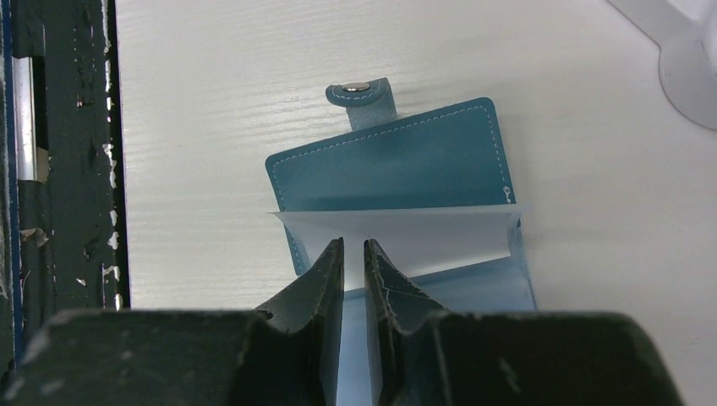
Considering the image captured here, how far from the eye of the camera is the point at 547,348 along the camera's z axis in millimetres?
31

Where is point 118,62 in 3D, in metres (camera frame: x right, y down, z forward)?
(-0.130, -0.078, 0.198)

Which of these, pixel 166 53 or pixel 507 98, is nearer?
pixel 507 98

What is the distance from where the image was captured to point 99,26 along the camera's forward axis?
20.0cm

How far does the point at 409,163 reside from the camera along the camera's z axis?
0.16m

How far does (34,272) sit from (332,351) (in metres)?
0.20

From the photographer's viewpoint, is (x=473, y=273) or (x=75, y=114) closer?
(x=473, y=273)

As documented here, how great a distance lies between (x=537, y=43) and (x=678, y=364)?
6.04 inches

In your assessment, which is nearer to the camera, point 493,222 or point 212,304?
point 493,222

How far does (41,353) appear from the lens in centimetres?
3.1

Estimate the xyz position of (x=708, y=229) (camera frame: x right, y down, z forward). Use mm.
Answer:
(151, 11, 156)

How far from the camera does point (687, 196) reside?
157 mm

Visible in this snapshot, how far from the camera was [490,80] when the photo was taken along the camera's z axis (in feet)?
0.56

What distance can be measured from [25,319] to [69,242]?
0.05 metres

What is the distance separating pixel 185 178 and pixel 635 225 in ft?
0.71

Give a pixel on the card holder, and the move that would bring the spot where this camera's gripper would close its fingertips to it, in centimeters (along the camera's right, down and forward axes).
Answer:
[397, 161], offset (2.0, -3.5, 1.3)

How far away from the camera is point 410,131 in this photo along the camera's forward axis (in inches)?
6.31

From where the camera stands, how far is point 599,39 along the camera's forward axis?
6.46 inches
